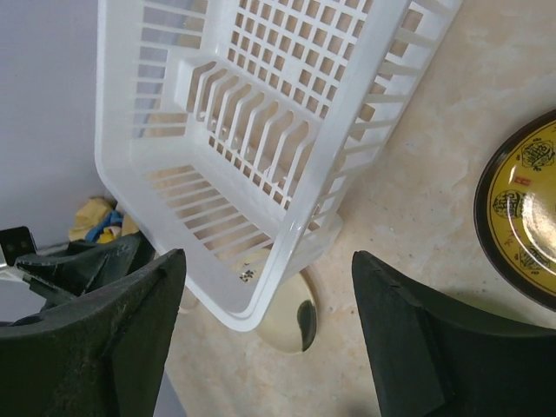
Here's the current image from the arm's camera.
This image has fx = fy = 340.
**Question:** Give me the range from the camera to pixel column 103, row 166.
A) 18 cm
B) 87 cm
C) 40 cm
**Answer:** C

**Question:** Give me the range from the camera to the brown-yellow plate at column 525, row 208.
A) 5 cm
B) 12 cm
C) 25 cm
D) 3 cm
**Answer:** C

**Question:** Give me the range from the camera to pixel column 327, row 251.
A) 235 cm
B) 70 cm
C) 129 cm
D) 38 cm
**Answer:** D

**Question:** Give me the range from the camera to pixel column 457, row 342.
A) 7 cm
B) 2 cm
C) 4 cm
D) 1 cm
**Answer:** A

**Question:** Give me the range from the camera to pixel column 117, row 146.
A) 80 cm
B) 163 cm
C) 20 cm
D) 40 cm
**Answer:** D

